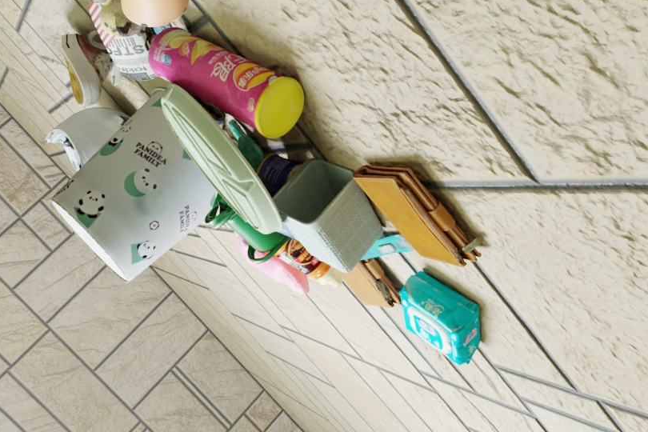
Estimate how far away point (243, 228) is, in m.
1.04
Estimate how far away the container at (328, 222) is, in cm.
92.2
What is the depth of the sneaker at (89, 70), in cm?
123.1
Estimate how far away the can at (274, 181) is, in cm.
100.0
